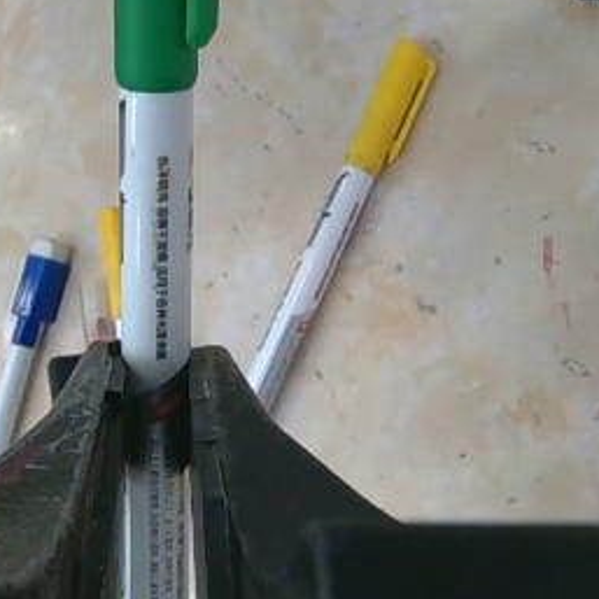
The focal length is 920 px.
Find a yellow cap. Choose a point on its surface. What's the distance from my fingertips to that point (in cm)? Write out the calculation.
Where the fingertips would meet: at (170, 362), depth ≈ 14.9 cm
Yellow cap: at (409, 78), depth ≈ 26.9 cm
Forward = object depth - fingertip depth = 26.9 - 14.9 = 12.0 cm
Right of the fingertips ≈ 6.7 cm
Down from the fingertips ≈ -6.7 cm
Total distance = sqrt(forward^2 + right^2 + down^2) = sqrt(12.0^2 + 6.7^2 + (-6.7)^2) = 15.3 cm
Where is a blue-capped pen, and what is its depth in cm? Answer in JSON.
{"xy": [45, 271], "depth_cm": 33.1}
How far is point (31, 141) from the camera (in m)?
0.373
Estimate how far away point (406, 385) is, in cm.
25.3
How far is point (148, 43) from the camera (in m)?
0.115
